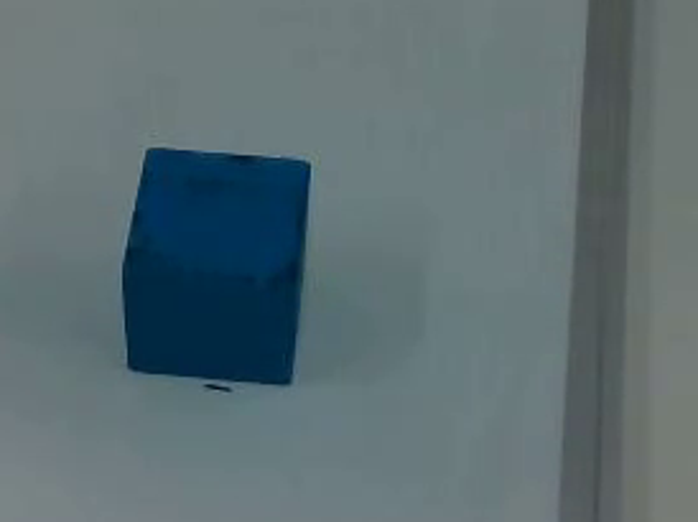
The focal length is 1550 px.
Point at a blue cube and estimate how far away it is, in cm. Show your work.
Position in the image: (215, 261)
Endpoints: (204, 378), (222, 153)
Span in the image = √((222 - 204)² + (378 - 153)²) = 226 px
Physical span ≈ 6.8 cm
Depth = focal length · physical span / span in the image = 1550 · 6.8 / 226 = 46.6 cm
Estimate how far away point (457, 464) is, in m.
0.449
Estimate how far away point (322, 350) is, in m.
0.475
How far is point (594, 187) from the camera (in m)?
0.520
